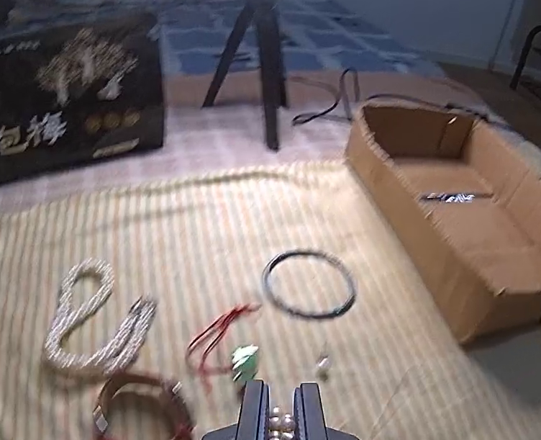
Operator: I need to know which of the point at (95,204) and the point at (437,303) is farther from the camera.
Robot: The point at (95,204)
Operator: Of the point at (293,11) and the point at (462,106), which is a longer way from the camera?
Robot: The point at (293,11)
Operator: Give an estimate of the distance between the point at (531,301) and the point at (462,106). Use cm.
Robot: 49.0 cm
Operator: Tell me the distance from the camera to the point at (444,273). Use cm.
Robot: 30.9 cm
Operator: Please tell me the depth of the point at (531,301) as seen from the camera. Use cm.
Robot: 27.3 cm
Operator: Find the depth of the point at (223,226). Use cm.
Robot: 37.8 cm
Operator: how far the point at (223,226) from the point at (437,303)
Use cm.
Robot: 18.7 cm
